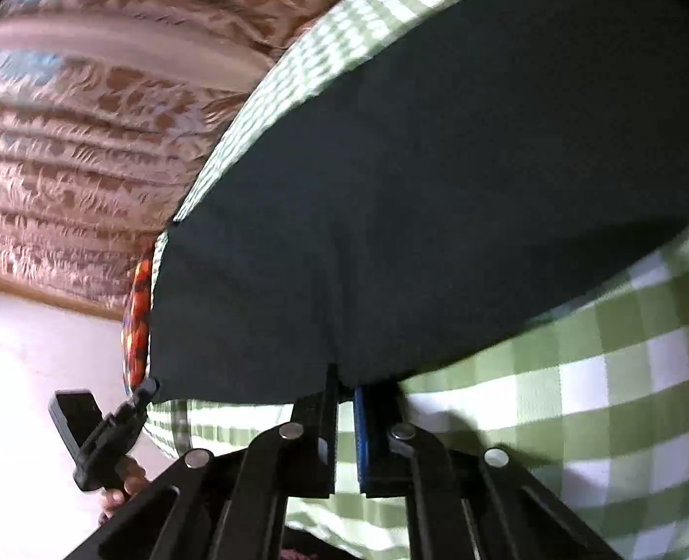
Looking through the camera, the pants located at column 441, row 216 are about 4.0 inches away.
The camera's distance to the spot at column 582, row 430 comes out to 2.3 inches.
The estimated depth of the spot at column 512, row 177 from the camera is 3.3 inches.
